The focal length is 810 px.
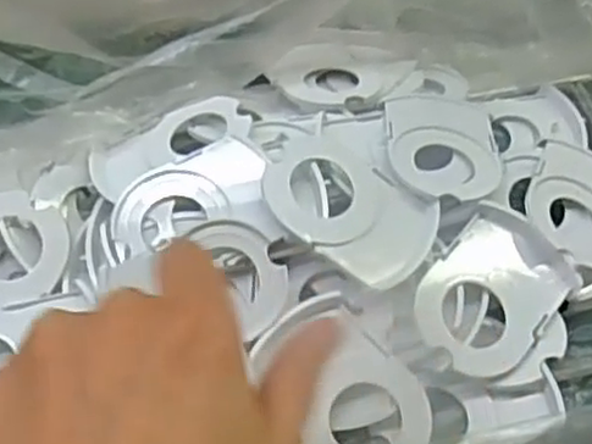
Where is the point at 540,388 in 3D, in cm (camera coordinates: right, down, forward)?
(10.6, 7.2, 34.7)

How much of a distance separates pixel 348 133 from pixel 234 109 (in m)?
0.057

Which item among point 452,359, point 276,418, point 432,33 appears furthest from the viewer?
point 432,33

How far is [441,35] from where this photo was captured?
1.489 ft

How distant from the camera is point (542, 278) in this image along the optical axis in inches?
14.30

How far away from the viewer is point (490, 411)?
342 millimetres

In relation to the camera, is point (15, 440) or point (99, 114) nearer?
point (15, 440)

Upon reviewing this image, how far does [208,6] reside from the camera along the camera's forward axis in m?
0.399

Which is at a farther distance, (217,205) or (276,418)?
(217,205)

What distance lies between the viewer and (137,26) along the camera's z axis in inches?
16.14

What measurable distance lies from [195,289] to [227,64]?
22.1 centimetres

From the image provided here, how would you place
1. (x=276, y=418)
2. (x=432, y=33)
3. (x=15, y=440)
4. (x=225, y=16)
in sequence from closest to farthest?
(x=15, y=440) → (x=276, y=418) → (x=225, y=16) → (x=432, y=33)

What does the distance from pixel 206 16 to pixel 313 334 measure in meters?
0.206

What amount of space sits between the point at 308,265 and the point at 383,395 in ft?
0.223

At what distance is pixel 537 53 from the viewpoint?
0.458 m

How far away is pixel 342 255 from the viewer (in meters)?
0.353

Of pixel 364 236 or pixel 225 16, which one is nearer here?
pixel 364 236

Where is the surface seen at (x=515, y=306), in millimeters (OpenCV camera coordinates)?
(97, 38, 354)

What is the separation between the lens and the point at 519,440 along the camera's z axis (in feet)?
1.072

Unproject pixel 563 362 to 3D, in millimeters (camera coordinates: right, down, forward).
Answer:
(117, 62, 350)

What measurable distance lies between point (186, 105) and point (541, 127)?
19.2 cm

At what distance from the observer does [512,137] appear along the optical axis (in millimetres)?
439

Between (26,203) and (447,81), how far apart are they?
22.9cm
